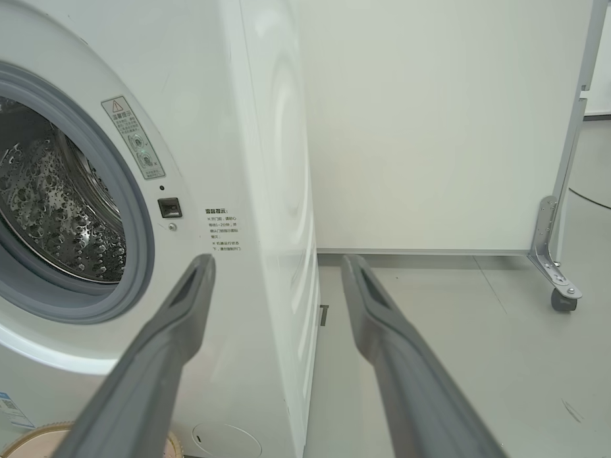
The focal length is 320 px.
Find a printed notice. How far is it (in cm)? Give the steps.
Location: (222, 224)
Endpoints: (221, 208), (225, 250)
Apparent size = √((225 - 221)² + (250 - 208)²) = 42 px
True size ≈ 3.8 cm
Distance = focal length × true size / apparent size = 320 × 3.8 / 42 = 29.0 cm
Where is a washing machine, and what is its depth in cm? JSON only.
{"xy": [76, 128], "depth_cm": 27.9}
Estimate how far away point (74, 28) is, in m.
0.231
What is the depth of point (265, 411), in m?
0.398
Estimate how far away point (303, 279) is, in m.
0.510
